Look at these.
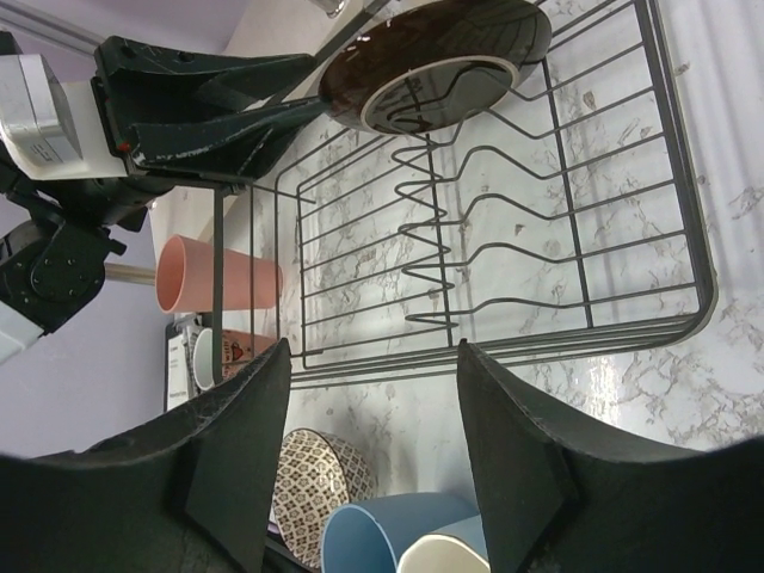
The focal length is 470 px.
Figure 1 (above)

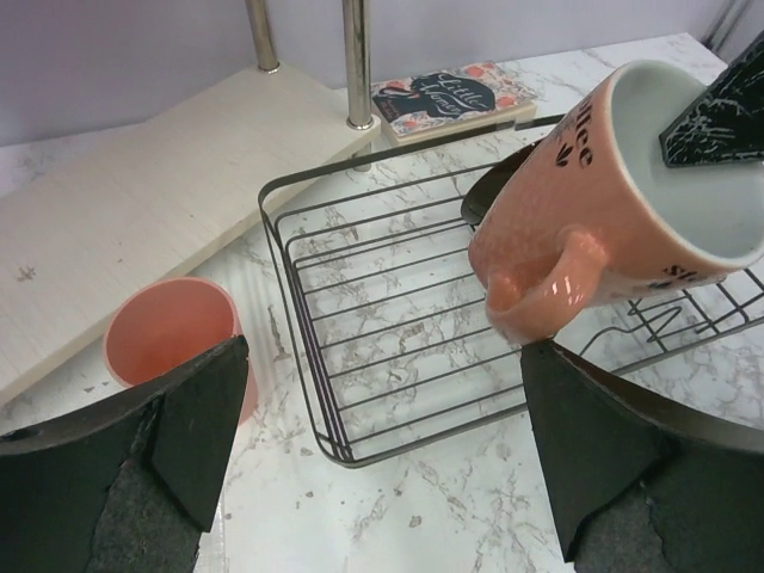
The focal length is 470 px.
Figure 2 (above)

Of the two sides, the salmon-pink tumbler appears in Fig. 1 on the left.
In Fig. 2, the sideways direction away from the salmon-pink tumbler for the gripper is right.
